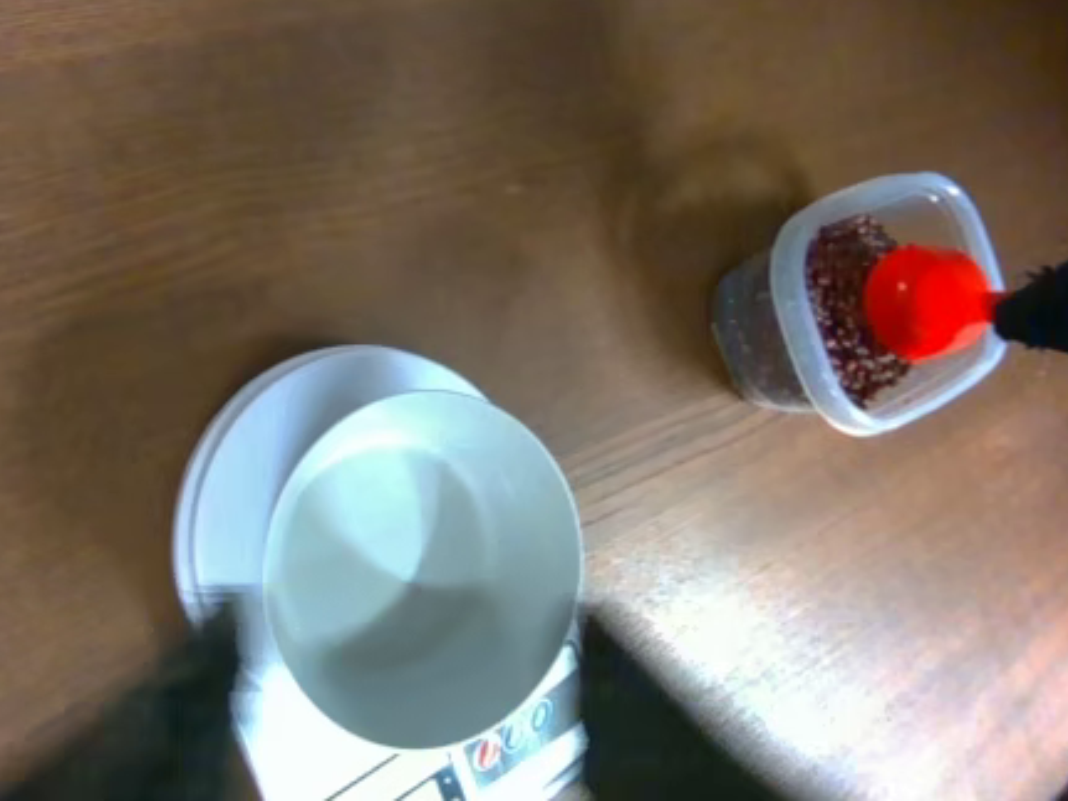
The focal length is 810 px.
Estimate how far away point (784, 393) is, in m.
0.420
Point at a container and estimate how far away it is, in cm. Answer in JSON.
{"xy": [920, 204], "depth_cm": 45.0}
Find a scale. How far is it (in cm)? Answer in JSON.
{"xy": [313, 762], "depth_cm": 30.8}
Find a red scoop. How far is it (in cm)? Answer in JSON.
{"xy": [930, 301], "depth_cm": 40.2}
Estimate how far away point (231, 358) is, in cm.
34.0
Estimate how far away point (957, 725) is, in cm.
49.3
